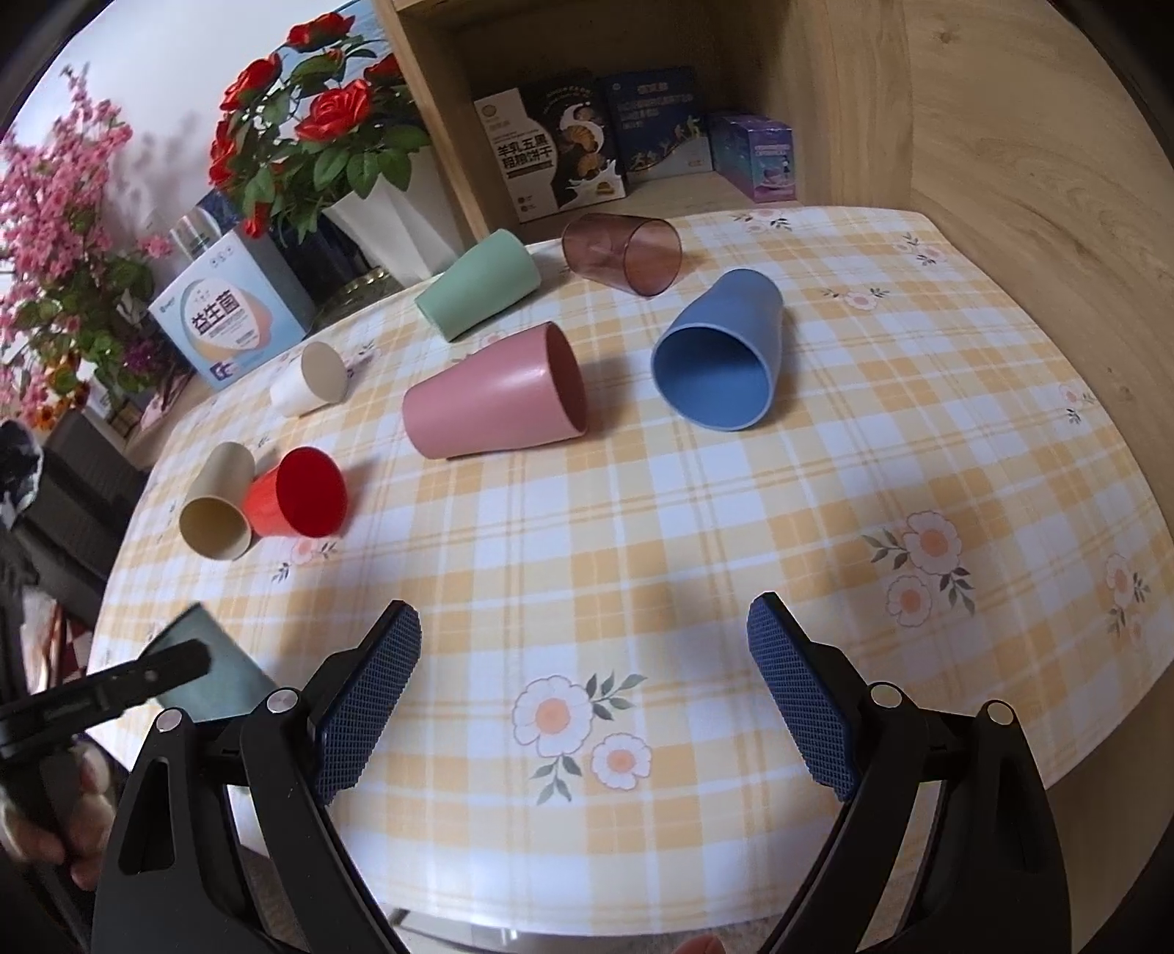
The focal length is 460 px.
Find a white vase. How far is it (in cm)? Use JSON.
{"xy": [409, 233], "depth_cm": 43.4}
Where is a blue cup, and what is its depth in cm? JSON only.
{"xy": [719, 359], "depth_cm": 27.4}
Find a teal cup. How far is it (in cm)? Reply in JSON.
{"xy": [495, 273], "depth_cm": 36.2}
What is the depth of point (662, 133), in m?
0.55
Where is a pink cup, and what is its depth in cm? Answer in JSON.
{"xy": [515, 395], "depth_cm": 24.0}
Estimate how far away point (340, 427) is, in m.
0.37
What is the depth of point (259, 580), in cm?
28.7
